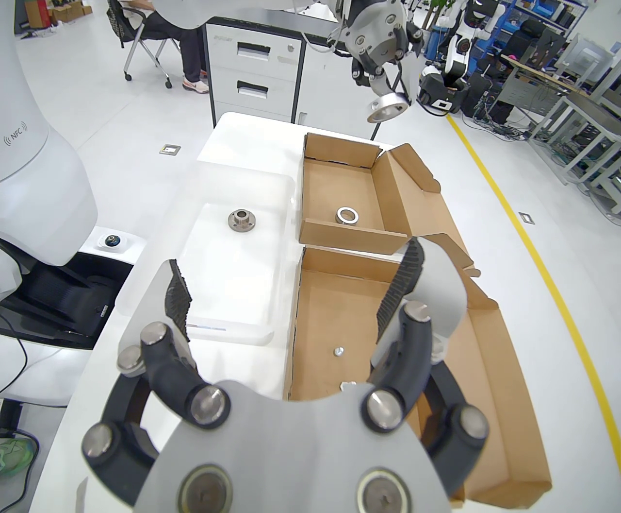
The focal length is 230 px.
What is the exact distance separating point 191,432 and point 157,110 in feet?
8.588

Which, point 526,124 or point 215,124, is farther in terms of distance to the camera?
point 526,124

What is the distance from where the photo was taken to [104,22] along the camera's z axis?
10.448 feet

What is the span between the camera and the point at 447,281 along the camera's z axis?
0.083 metres

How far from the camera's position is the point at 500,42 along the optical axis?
371.2cm

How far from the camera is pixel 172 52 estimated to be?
275.6 centimetres

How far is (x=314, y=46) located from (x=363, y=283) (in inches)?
33.97

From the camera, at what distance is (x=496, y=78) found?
3.274m

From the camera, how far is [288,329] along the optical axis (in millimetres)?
375

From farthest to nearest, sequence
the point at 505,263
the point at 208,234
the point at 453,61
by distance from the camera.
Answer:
the point at 453,61
the point at 505,263
the point at 208,234

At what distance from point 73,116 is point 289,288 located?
2547 mm

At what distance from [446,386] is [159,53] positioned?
3792 millimetres

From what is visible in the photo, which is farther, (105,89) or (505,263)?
(105,89)

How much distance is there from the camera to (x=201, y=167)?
17.34 inches

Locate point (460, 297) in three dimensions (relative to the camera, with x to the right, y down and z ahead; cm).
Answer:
(5.8, 1.7, 8.0)

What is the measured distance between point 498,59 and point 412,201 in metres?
4.960

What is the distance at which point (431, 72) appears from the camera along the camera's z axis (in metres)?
2.851

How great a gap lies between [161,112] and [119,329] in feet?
7.494

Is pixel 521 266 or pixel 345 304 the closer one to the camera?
pixel 345 304

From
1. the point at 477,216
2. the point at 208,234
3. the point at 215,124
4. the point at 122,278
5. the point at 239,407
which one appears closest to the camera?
the point at 239,407

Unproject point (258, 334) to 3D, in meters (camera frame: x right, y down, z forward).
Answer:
(-0.062, 0.135, 0.365)

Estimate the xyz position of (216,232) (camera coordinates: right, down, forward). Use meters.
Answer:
(-0.162, -0.031, 0.462)

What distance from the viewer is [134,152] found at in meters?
1.652
